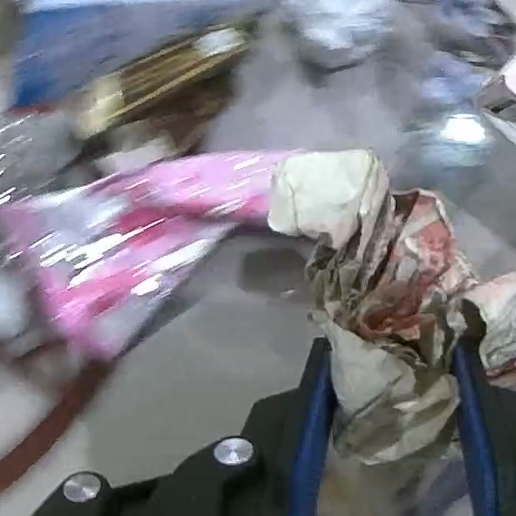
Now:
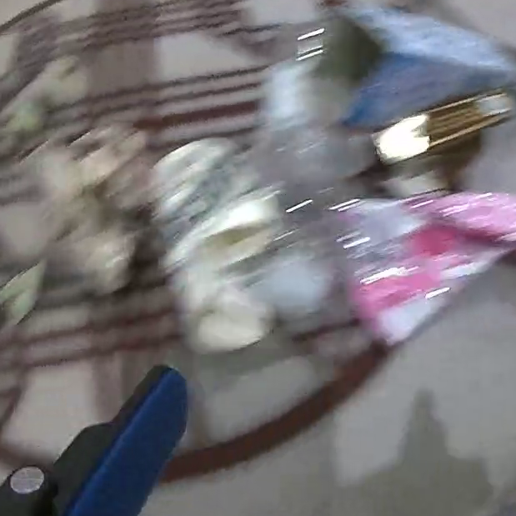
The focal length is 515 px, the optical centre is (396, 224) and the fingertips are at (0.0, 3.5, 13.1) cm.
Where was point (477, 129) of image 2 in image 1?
[193, 77]
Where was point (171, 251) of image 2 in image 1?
out of view
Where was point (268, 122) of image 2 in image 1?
out of view
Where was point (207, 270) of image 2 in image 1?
out of view
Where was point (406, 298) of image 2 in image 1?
[114, 301]
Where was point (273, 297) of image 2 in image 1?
out of view
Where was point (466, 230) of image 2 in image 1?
[174, 206]
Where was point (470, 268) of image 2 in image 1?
[188, 253]
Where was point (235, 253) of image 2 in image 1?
out of view
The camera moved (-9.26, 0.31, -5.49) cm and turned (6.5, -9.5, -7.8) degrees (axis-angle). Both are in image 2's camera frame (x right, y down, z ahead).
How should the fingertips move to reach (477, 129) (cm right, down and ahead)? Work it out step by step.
In image 1: (193, 77)
Lens distortion: too large to triangulate
Depth by eye ≈ 28.4 cm
Right of the camera = (x − centre x) × depth ÷ focal length = (477 − 396) × 28.4 ÷ 515 = 4.5 cm
Down from the camera = (y − centre y) × depth ÷ focal length = (129 − 224) × 28.4 ÷ 515 = -5.2 cm
From the fingertips = (right, down, depth) − fingertips = (4.5, -5.2, 28.4) − (0.0, 3.5, 13.1) = (4.5, -8.7, 15.3) cm
Would the fingertips close on that exact spot? no
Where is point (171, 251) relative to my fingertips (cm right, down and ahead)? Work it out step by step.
In image 1: out of view, so can't triangulate
Depth by eye ≈ 21.5 cm
Right of the camera ≈ -10.1 cm
Down from the camera ≈ 1.2 cm
From the fingertips = (right, down, depth) − fingertips = (-10.1, 1.2, 21.5) − (0.0, 3.5, 13.1) = (-10.1, -2.3, 8.4) cm
Would the fingertips close on that exact spot? no
